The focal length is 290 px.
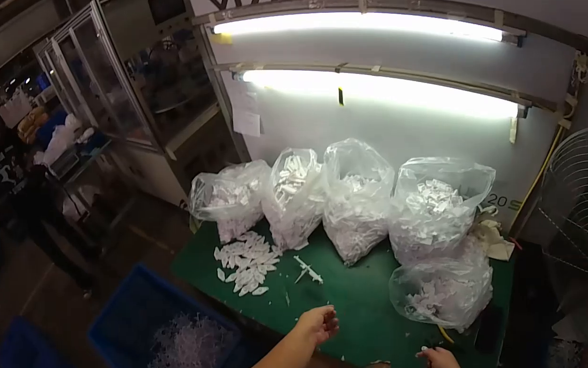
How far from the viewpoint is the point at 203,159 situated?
2.017 metres

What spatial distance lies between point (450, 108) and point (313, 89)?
43.9 cm

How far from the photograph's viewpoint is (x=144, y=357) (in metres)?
1.448

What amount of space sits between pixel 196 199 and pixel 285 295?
430mm

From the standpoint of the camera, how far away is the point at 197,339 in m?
1.243

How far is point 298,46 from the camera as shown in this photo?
2.618ft

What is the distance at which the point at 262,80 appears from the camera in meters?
0.943

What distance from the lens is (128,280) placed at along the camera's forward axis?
4.882ft

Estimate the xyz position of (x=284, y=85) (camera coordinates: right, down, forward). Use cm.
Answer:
(-3.0, -32.2, 91.5)

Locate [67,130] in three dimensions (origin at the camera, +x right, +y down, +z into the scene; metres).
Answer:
(-2.379, -0.604, 2.340)

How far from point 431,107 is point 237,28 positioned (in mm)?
665

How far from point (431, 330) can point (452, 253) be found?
0.235 metres

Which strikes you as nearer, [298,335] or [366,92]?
[298,335]

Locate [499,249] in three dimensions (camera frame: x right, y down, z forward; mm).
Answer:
(694, 212, 784)

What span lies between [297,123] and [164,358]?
161.6 cm

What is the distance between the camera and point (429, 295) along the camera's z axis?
73.5 centimetres

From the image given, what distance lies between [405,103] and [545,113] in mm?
494

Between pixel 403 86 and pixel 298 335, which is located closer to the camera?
pixel 298 335

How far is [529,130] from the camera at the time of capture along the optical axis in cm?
72.4

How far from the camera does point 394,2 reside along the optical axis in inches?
21.32
